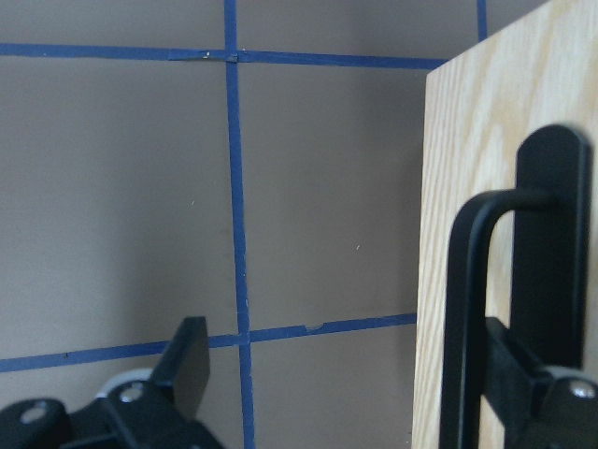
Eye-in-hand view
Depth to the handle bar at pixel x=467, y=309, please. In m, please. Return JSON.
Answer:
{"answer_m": 0.134}
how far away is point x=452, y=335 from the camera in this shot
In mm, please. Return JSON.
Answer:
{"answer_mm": 143}
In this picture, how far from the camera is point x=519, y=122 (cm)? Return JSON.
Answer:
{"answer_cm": 20.0}
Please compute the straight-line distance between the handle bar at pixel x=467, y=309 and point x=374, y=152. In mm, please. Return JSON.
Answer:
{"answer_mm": 268}
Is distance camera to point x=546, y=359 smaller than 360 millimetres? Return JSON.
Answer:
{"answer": true}
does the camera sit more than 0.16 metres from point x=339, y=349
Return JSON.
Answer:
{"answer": true}
